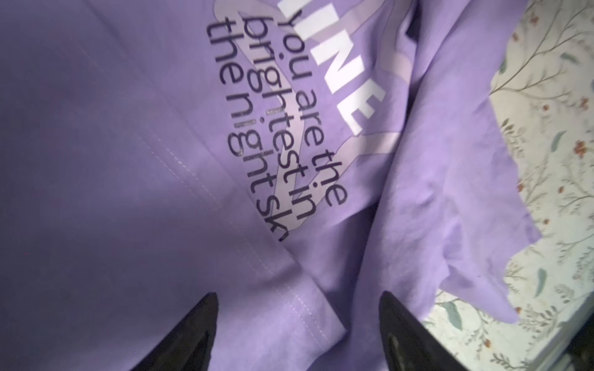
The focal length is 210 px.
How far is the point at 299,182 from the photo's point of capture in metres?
0.136

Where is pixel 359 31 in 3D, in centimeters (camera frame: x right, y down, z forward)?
(4.4, -10.2, 14.7)

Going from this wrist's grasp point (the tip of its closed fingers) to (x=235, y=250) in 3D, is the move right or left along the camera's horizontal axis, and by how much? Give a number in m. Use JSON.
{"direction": "left", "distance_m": 0.036}

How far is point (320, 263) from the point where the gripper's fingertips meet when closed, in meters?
0.048

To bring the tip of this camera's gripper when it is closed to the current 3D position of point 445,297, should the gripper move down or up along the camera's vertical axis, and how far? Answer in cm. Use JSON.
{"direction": "down", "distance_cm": 3.4}

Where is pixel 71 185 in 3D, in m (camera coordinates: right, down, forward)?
(-0.114, 0.000, 0.105)

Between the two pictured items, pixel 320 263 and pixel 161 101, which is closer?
pixel 161 101

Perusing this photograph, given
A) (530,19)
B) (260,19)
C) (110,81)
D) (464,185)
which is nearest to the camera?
(110,81)

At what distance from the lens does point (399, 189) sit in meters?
0.121

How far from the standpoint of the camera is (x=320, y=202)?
0.457ft

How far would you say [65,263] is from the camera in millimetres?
105

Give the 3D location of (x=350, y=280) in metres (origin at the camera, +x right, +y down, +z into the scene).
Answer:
(0.037, 0.061, 0.143)

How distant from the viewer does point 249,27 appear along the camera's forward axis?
12.8 cm

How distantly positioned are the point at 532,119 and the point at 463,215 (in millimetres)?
122

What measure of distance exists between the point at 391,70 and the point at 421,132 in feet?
0.141

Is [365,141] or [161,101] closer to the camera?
[161,101]

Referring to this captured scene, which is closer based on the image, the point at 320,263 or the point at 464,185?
the point at 320,263

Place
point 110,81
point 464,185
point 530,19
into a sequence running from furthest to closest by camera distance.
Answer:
point 530,19 > point 464,185 > point 110,81

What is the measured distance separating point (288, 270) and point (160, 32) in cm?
14.9

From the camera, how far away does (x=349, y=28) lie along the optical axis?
14.5cm

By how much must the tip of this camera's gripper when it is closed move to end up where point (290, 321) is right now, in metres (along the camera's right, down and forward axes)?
(-0.003, 0.030, 0.039)

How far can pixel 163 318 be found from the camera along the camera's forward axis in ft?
0.379

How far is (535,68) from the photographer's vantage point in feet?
0.657

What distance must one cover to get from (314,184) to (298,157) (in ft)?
0.065

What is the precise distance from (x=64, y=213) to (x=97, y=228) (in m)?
0.016

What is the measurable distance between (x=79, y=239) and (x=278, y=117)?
0.403 feet

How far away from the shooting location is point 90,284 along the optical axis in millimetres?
107
